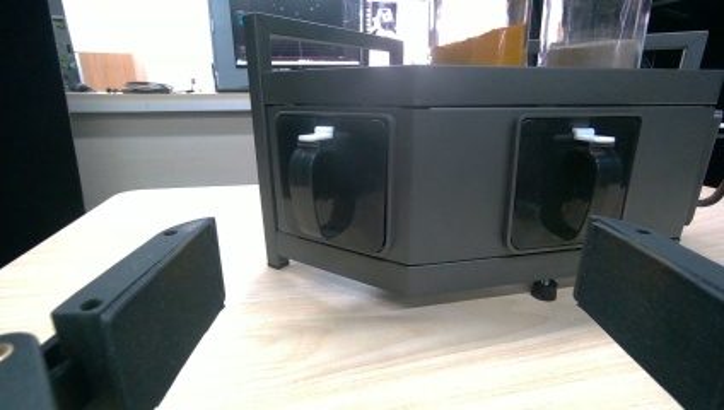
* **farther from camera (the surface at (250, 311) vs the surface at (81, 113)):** the surface at (81, 113)
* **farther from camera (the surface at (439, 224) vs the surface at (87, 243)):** the surface at (87, 243)
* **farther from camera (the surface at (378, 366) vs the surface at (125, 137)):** the surface at (125, 137)
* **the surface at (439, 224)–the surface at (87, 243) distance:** 29.9cm
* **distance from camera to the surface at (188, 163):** 151.0cm
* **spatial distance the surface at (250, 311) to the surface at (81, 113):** 152.4cm
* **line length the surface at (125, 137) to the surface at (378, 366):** 156.7cm
